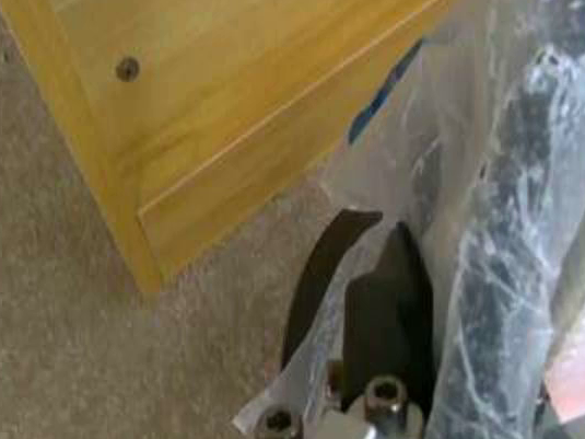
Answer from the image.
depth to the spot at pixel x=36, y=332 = 39.3 centimetres
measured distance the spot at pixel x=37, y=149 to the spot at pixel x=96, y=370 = 13.8 centimetres
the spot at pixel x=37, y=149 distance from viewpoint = 43.5 centimetres
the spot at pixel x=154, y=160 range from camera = 33.3 centimetres
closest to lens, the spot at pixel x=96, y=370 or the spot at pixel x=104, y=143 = the spot at pixel x=104, y=143
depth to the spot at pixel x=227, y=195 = 37.5 centimetres
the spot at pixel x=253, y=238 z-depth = 42.1 centimetres
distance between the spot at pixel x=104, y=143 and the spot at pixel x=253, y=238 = 16.8 centimetres
